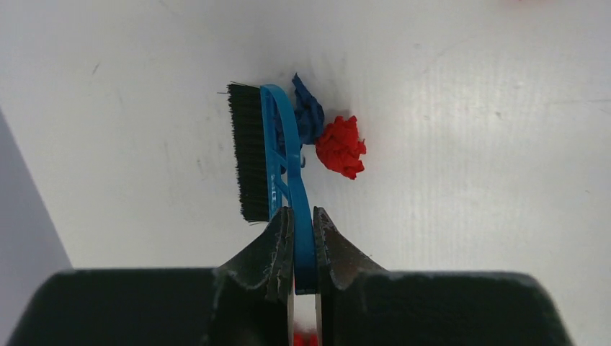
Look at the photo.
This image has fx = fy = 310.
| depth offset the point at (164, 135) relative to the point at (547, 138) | 38 mm. |
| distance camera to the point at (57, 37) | 213 mm. |
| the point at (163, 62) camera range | 209 mm. |
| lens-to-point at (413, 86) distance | 192 mm. |
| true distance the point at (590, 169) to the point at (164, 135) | 288 mm. |
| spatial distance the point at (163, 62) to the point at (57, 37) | 80 mm. |
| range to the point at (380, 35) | 184 mm. |
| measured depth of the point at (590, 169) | 196 mm. |
